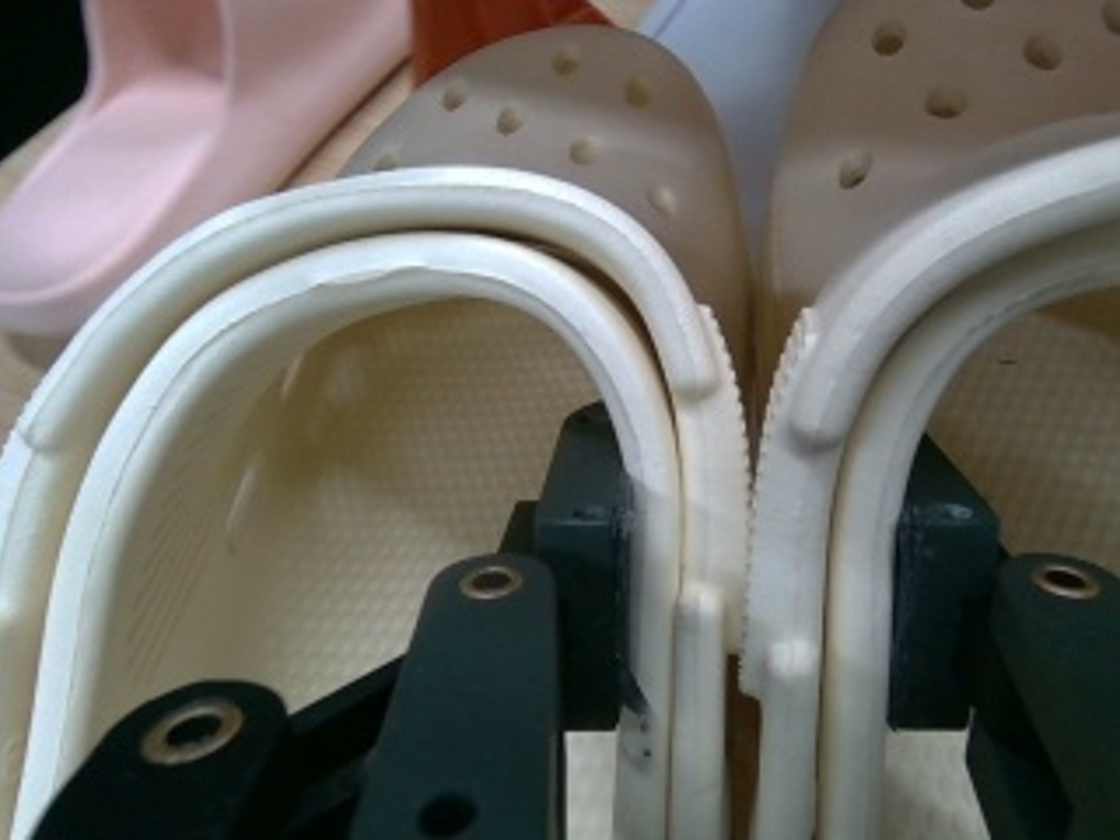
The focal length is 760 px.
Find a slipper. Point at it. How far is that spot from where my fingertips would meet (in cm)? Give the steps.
Where the fingertips would meet: pixel (730, 463), depth ≈ 11.2 cm
Slipper: pixel (463, 264), depth ≈ 8.4 cm
Ahead = object depth - fingertip depth = 8.4 - 11.2 = -2.8 cm
Right of the fingertips ≈ -3.2 cm
Down from the fingertips ≈ -2.4 cm
Straight-line distance = √(ahead² + right² + down²) = √((-2.8)² + (-3.2)² + (-2.4)²) = 4.9 cm
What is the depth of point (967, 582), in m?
0.073
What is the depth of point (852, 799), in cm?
7.7
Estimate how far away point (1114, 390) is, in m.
0.132
